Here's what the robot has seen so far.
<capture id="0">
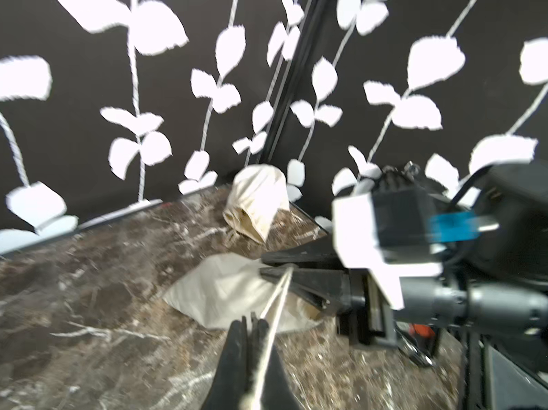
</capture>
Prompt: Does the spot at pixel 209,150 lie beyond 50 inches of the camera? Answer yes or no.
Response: no

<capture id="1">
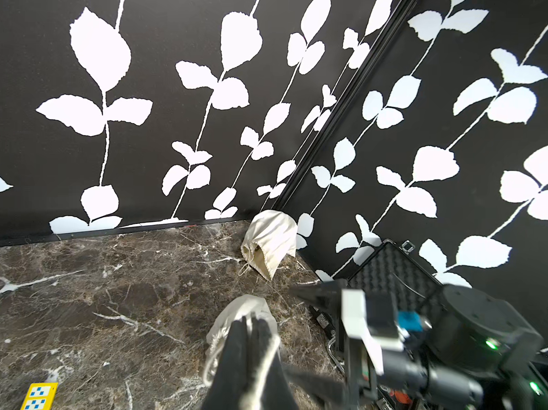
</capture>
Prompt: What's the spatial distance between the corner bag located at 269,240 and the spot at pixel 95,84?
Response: 21.0 inches

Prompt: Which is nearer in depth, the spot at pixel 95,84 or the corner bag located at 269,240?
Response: the spot at pixel 95,84

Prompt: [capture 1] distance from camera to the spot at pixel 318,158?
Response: 35.9 inches

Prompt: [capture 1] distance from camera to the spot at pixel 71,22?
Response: 11.2 inches

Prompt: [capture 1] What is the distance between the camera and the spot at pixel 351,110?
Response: 32.6 inches

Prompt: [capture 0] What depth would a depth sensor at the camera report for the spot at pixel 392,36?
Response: 22.8 inches

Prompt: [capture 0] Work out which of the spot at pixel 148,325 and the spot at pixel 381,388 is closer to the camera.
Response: the spot at pixel 148,325

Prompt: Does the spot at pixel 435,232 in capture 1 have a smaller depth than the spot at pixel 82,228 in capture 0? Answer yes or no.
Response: no

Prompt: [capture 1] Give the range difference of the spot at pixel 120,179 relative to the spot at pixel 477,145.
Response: -6.3 inches

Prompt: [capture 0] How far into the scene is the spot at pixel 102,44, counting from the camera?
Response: 13.1 inches

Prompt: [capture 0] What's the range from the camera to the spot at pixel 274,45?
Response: 24.6 inches

